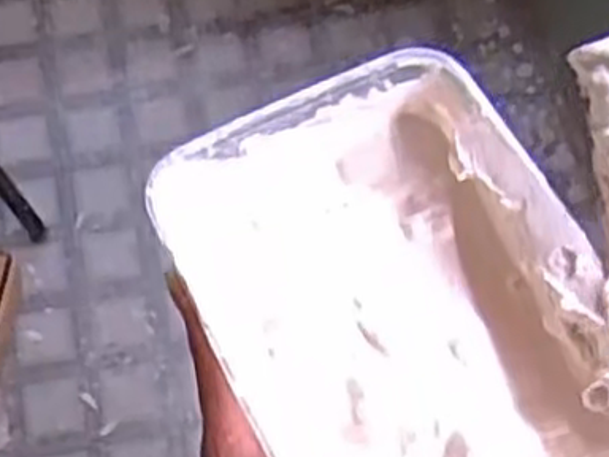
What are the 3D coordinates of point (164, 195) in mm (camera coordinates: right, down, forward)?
(-45, -10, 359)

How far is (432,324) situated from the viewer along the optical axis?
361 millimetres

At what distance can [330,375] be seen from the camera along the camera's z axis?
358mm

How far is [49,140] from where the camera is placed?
5.054 feet

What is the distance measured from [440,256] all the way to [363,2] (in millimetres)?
1287

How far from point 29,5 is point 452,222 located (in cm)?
131.6

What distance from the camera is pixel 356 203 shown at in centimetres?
39.3

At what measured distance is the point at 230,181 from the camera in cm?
37.1

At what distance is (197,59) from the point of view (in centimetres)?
159.5

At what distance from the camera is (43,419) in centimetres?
138.4

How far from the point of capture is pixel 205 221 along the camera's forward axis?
36.2 cm

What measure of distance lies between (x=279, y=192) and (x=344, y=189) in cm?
2.7

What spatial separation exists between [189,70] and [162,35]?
64 mm

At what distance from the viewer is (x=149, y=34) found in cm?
159.5

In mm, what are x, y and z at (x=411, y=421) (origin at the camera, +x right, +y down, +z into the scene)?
(33, 60, 347)

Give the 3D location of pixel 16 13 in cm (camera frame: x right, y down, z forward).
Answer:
(-40.3, -30.1, 158.3)
